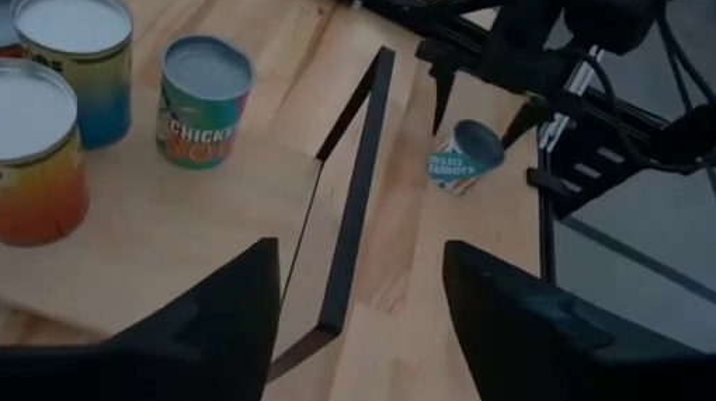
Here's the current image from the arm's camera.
Given the gripper's current pointing direction, how far ahead of the fingertips is the teal can?
23.0cm

Please say whether the teal can lies to the right of the robot's hand.
No

how much up/down does the arm need to go, in the tool frame, to face the teal can straight on
Up: 2.5cm

